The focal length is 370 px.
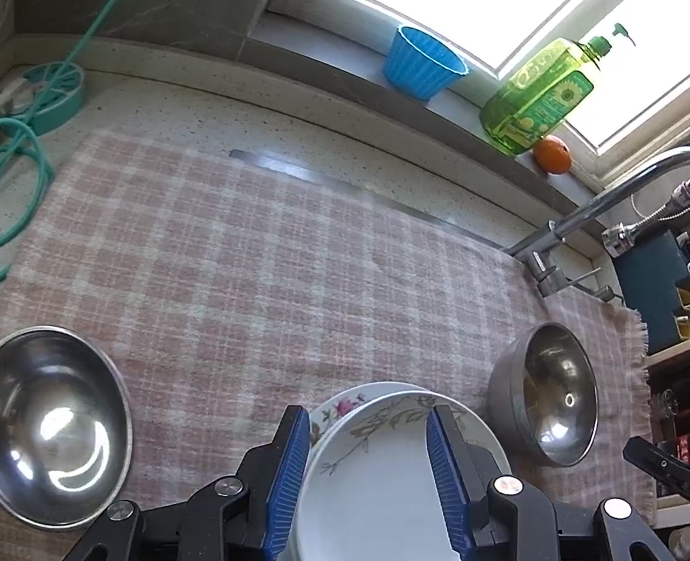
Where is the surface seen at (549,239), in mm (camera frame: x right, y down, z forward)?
(271, -61, 442)

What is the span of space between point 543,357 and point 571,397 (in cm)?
6.3

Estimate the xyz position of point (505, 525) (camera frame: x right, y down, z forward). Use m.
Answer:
(0.032, 0.050, 0.059)

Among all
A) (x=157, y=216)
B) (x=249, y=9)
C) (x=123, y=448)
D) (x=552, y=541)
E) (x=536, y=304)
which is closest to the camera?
(x=552, y=541)

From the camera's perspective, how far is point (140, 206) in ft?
0.90

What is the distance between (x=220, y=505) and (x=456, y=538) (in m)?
0.05

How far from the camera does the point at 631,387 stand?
52.0cm

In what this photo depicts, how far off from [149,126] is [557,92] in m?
0.52

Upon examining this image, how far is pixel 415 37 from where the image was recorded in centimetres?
45.5

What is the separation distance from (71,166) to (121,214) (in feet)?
0.25

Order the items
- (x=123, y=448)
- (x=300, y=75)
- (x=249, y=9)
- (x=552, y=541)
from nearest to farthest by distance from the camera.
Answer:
1. (x=552, y=541)
2. (x=123, y=448)
3. (x=249, y=9)
4. (x=300, y=75)

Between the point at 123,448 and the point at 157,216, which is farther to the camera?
the point at 157,216

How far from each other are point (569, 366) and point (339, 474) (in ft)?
0.91

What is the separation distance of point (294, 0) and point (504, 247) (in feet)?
1.60

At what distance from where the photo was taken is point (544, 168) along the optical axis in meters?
0.56

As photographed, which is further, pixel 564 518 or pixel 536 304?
pixel 536 304

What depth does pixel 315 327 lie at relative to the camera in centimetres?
29.8

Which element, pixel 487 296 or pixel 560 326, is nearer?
pixel 560 326

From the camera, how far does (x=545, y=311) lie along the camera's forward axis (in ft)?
1.53

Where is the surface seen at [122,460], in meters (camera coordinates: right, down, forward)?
(-0.121, 0.091, 0.156)

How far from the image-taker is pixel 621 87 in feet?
1.73

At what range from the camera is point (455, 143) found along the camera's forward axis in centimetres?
50.7

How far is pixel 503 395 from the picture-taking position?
0.30 meters
